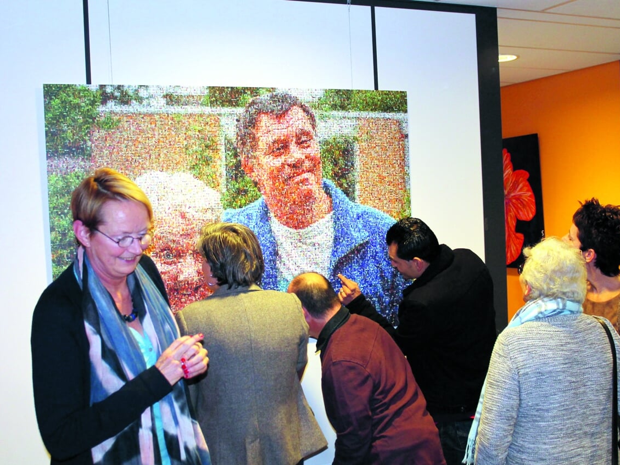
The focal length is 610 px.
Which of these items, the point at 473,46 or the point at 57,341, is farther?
the point at 473,46

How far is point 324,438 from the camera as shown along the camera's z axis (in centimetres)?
221

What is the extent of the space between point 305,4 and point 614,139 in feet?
10.3

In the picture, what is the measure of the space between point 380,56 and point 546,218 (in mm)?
3149

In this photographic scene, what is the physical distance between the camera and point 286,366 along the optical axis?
205cm

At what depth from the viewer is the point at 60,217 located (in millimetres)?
2417

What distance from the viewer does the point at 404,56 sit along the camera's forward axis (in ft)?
10.1

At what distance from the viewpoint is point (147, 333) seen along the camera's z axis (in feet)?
5.63

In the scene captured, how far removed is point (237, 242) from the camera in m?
2.10

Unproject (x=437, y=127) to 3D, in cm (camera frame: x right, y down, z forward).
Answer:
(66, -54, 316)

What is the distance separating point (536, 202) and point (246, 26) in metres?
3.67

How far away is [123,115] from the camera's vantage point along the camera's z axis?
249 centimetres

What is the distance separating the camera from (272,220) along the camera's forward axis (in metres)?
2.77

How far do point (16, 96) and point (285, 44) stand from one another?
46.5 inches

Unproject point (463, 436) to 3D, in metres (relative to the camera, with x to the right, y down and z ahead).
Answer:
(0.65, 0.86, 2.60)

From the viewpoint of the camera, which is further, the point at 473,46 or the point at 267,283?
the point at 473,46

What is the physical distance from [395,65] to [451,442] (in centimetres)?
179

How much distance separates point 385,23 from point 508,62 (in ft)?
6.88

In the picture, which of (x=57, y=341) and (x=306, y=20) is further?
(x=306, y=20)

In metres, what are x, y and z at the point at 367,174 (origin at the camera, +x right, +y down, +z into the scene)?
(0.27, -0.28, 2.94)

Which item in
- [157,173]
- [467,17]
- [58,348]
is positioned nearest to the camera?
[58,348]

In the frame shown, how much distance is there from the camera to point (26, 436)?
7.92 ft

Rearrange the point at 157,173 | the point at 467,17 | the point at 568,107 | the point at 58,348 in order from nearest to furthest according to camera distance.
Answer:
1. the point at 58,348
2. the point at 157,173
3. the point at 467,17
4. the point at 568,107
